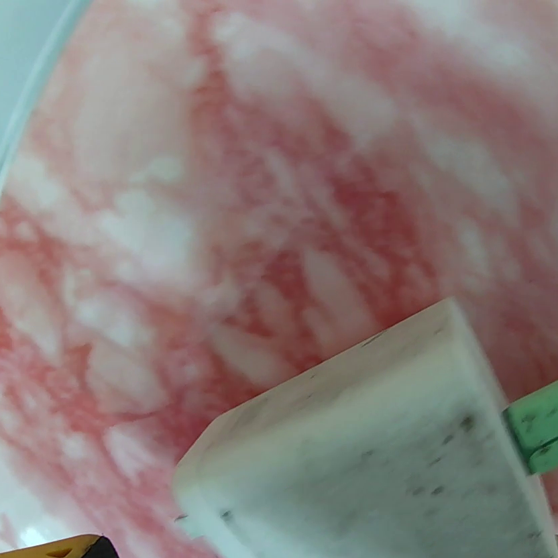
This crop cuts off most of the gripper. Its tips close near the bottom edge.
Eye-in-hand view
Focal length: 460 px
Operator question: is the loose white adapter at pixel (378, 482) to the gripper's left in this view?
no
